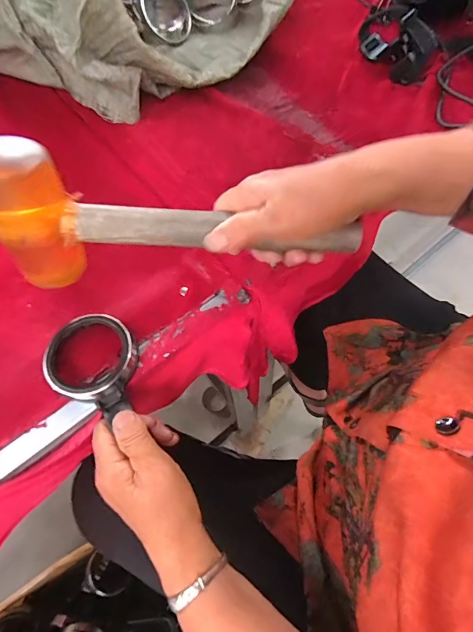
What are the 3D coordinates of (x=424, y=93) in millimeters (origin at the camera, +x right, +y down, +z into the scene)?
(227, -266, 428)

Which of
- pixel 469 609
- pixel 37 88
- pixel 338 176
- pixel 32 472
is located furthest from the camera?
pixel 37 88

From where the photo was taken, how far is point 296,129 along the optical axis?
1.377 feet

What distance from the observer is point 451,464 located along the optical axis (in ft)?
0.62

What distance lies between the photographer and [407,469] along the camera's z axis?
0.20 meters

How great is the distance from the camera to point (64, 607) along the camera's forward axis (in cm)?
57.7

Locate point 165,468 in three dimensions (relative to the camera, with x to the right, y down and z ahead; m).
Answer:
(-0.050, 0.111, 0.270)

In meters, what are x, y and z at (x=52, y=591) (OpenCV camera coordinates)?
(-0.289, 0.437, 0.598)

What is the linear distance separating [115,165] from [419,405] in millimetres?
396

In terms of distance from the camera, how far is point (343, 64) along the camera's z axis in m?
0.48

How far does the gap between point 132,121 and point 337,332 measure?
352 mm

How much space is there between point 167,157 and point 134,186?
49mm

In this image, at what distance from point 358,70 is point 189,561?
566mm

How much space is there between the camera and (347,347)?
17.32 inches

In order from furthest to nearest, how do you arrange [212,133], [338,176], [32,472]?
[212,133] > [32,472] > [338,176]

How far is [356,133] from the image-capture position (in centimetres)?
41.5

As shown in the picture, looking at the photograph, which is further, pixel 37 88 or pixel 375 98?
pixel 37 88

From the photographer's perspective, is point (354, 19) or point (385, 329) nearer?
point (385, 329)

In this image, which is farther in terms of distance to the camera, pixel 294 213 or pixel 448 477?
pixel 294 213

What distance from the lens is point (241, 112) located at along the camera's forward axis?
427mm

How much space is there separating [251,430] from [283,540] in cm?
63.6

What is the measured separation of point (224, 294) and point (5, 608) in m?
0.61

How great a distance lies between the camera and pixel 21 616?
55.9 centimetres
